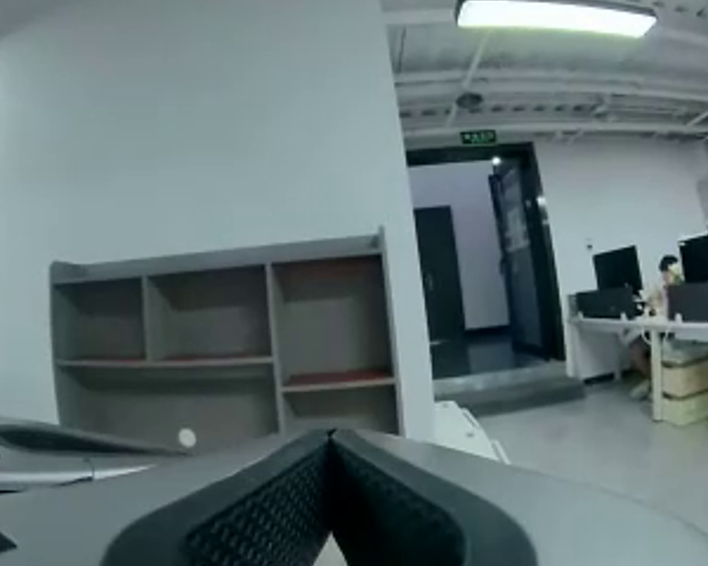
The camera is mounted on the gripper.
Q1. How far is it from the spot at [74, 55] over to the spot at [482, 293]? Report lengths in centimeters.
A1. 385.8 centimeters

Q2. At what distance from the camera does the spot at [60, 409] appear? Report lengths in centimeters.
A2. 76.8 centimeters

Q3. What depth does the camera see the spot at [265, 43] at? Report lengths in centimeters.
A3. 91.4 centimeters

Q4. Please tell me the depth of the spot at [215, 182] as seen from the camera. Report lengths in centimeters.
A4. 89.8 centimeters

